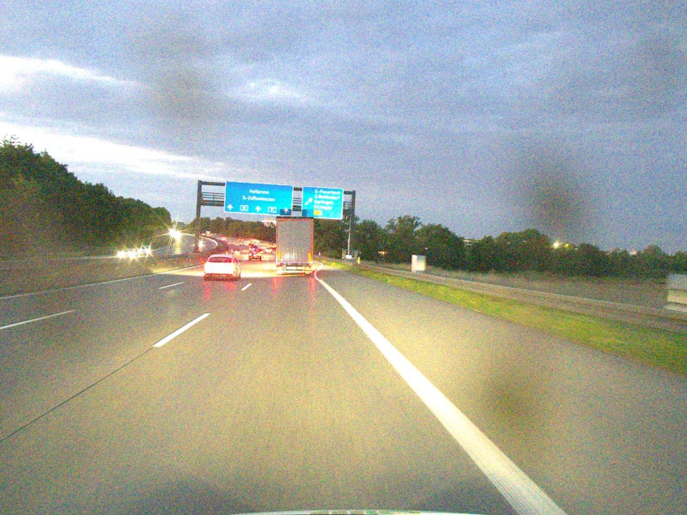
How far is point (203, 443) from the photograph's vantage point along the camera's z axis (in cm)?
566

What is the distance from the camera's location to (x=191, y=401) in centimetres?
728

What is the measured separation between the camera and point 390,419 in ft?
21.8

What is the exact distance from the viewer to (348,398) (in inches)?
297

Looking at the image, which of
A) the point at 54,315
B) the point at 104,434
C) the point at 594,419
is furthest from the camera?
the point at 54,315

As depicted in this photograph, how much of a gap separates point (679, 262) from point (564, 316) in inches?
180

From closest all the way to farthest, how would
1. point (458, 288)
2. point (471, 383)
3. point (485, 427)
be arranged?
point (485, 427) → point (471, 383) → point (458, 288)

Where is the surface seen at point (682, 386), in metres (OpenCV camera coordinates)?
(4.11, 1.49, 8.50)

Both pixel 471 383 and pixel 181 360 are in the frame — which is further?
pixel 181 360

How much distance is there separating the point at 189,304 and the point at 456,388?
14.1 metres

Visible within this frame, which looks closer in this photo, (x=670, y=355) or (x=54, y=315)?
(x=670, y=355)

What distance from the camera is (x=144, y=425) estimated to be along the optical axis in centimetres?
617

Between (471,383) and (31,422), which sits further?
(471,383)

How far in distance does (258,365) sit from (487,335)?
562 cm

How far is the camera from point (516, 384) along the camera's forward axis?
28.1 ft

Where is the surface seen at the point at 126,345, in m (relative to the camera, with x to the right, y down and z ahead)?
(-3.66, 1.41, 11.66)

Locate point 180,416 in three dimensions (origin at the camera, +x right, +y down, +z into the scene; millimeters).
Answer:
(-1545, 1440, 6539)

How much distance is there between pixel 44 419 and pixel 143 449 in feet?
4.61

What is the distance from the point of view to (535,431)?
6260 millimetres

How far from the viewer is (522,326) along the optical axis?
15.6 metres

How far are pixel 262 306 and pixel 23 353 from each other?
34.5 feet

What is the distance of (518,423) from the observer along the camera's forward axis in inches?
255

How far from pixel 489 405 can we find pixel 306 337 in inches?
244
